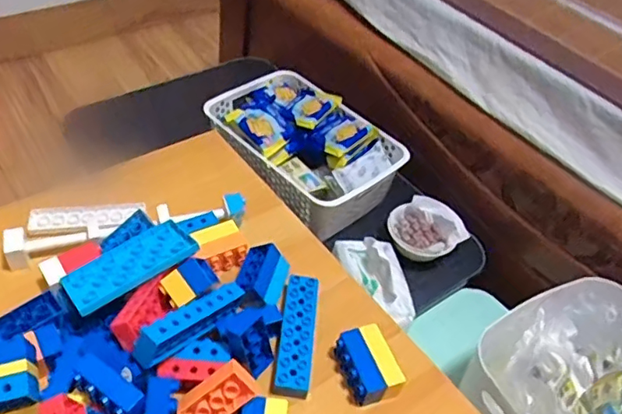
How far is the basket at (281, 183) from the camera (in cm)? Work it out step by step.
Opposite edges: (252, 80), (374, 208)
True size ~ 30.0 cm
Apparent size = sqrt((374 - 252)**2 + (208 - 80)**2) = 177 px
Focal length ~ 560 px
Depth = focal length * true size / apparent size = 560 * 30.0 / 177 = 94.9 cm
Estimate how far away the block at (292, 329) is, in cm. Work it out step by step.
Opposite edges: (306, 275), (289, 396)
True size ~ 12.1 cm
Apparent size = sqrt((306 - 289)**2 + (396 - 275)**2) = 122 px
Depth = focal length * true size / apparent size = 560 * 12.1 / 122 = 55.5 cm
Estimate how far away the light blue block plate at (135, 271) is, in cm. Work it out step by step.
Opposite edges: (70, 300), (186, 233)
True size ~ 13.3 cm
Apparent size = sqrt((186 - 70)**2 + (300 - 233)**2) = 134 px
Depth = focal length * true size / apparent size = 560 * 13.3 / 134 = 55.6 cm
